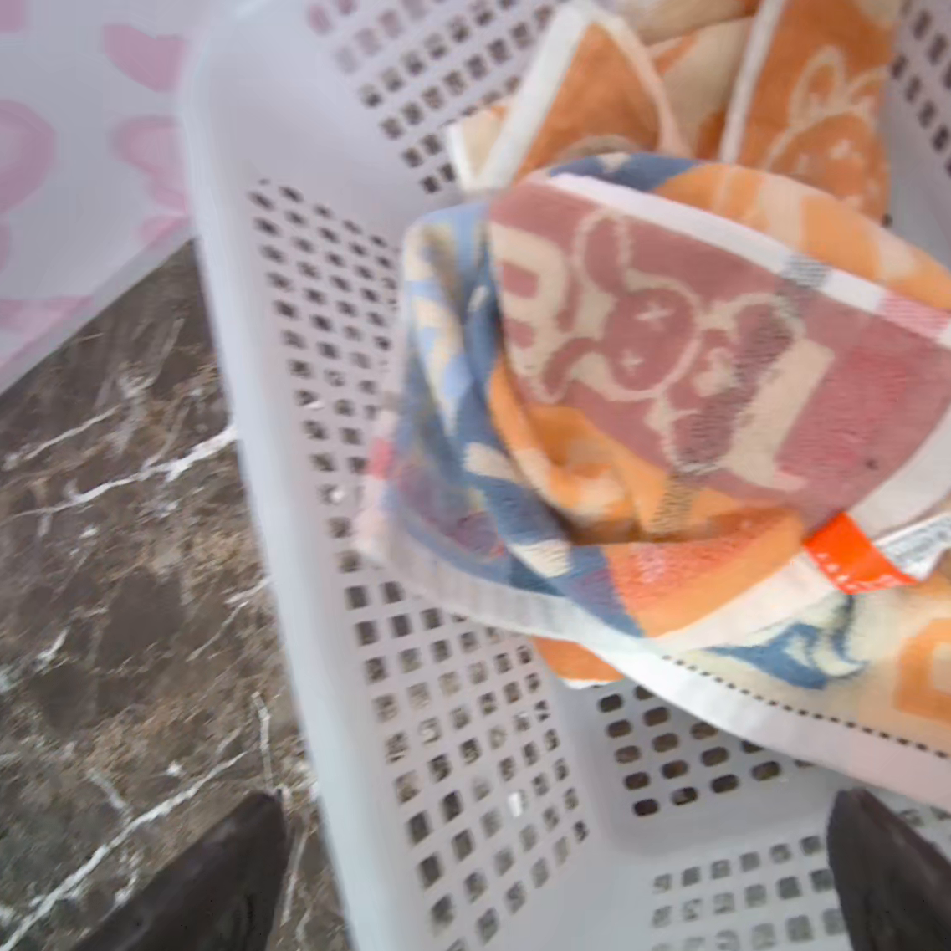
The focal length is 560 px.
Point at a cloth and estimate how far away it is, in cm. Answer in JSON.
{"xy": [694, 373], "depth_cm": 16.3}
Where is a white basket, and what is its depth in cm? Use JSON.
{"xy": [571, 847], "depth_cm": 19.5}
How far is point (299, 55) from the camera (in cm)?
20.3
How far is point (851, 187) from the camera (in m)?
0.201
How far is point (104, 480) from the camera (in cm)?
33.8
